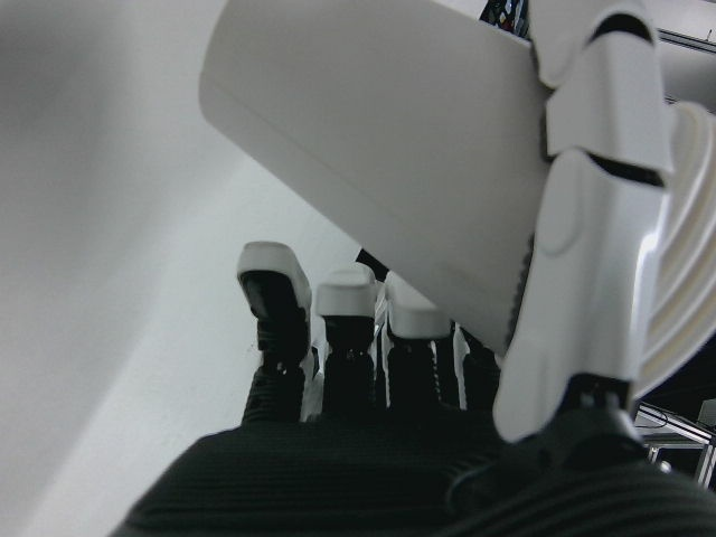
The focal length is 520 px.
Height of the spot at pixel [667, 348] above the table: 0.180 metres.
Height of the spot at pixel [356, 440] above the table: 0.135 metres.
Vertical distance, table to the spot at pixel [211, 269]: 0.000 metres.
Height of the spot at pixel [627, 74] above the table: 0.154 metres.
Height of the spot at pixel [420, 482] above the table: 0.149 metres.
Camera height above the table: 0.151 metres.
